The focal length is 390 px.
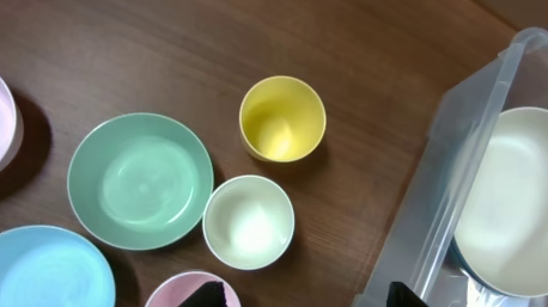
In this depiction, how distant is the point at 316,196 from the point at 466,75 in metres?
0.26

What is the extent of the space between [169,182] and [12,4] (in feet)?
0.74

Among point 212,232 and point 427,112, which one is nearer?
point 212,232

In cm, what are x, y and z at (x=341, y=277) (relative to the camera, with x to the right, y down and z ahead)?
(7.4, 13.5, 41.4)

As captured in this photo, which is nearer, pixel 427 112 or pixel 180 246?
pixel 180 246

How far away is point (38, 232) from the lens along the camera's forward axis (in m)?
0.34

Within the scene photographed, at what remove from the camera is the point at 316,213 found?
1.377 ft

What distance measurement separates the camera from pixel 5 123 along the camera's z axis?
1.233 feet

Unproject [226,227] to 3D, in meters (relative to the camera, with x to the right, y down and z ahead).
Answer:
(-0.045, 0.073, 0.384)

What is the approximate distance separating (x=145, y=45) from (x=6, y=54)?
12.3cm

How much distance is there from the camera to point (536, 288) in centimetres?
39.9

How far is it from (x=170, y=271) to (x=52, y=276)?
0.10 m

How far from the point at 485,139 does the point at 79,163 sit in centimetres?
34.7

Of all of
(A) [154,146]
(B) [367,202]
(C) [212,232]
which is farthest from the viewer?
(B) [367,202]

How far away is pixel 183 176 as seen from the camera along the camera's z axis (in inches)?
15.70

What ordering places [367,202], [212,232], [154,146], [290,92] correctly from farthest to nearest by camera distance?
[367,202] → [154,146] → [290,92] → [212,232]

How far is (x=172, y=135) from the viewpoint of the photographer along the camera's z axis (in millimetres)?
383

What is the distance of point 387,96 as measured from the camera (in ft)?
1.50

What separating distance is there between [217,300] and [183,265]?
1.045 feet

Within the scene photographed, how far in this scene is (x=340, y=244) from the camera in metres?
0.42

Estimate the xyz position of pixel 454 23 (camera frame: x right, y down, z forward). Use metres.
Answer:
(0.235, -0.170, 0.489)

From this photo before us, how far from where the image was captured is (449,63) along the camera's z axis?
0.48m

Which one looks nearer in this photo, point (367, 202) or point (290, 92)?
point (290, 92)
